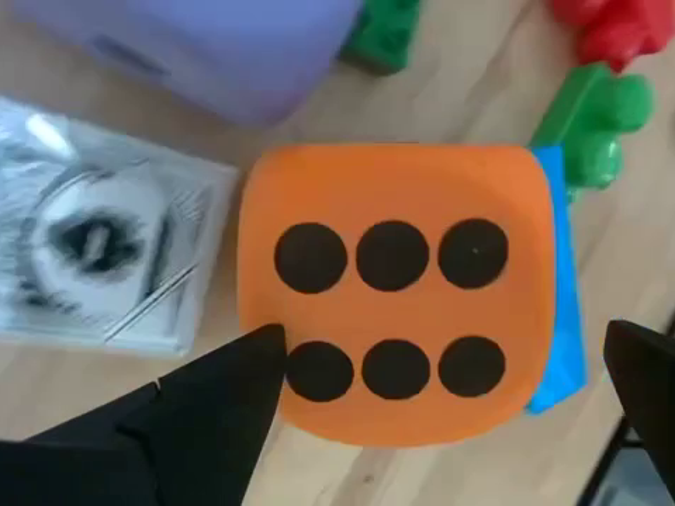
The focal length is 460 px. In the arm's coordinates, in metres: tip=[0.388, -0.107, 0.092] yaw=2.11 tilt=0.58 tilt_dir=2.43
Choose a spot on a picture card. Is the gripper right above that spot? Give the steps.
Picture card: at (73, 241)
Spot straight below the gripper: (442, 336)
Gap right in the picture: about -0.076 m
Gap up in the picture: about 0.020 m
Picture right, in the arm's axes = (cos(yaw), sin(yaw)) = (cos(2.11), sin(2.11)) = (-0.513, 0.858)
Picture up, in the arm's axes = (-sin(yaw), cos(yaw)) = (-0.858, -0.513)
Move = gap right * picture right + gap up * picture up = -0.076 * (-0.513, 0.858) + 0.020 * (-0.858, -0.513) = (0.022, -0.075) m
Target = tip + move = (0.388, -0.107) + (0.022, -0.075) = (0.410, -0.182) m
Distance to move = sqrt(0.022^2 + (-0.075)^2) = 0.078 m
Lined up (within 0.02 m)? 0.078 >= 0.02, so no
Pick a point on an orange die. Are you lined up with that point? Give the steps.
Orange die: at (397, 287)
Spot straight below the gripper: (442, 336)
Gap right in the picture: about -0.009 m
Gap up in the picture: about 0.012 m
Picture right, in the arm's axes = (cos(yaw), sin(yaw)) = (cos(2.11), sin(2.11)) = (-0.513, 0.858)
Picture up, in the arm's axes = (-sin(yaw), cos(yaw)) = (-0.858, -0.513)
Move = gap right * picture right + gap up * picture up = -0.009 * (-0.513, 0.858) + 0.012 * (-0.858, -0.513) = (-0.006, -0.014) m
Target = tip + move = (0.388, -0.107) + (-0.006, -0.014) = (0.382, -0.121) m
Distance to move = sqrt((-0.006)^2 + (-0.014)^2) = 0.015 m
Lined up (within 0.02 m)? 0.015 < 0.02, so yes
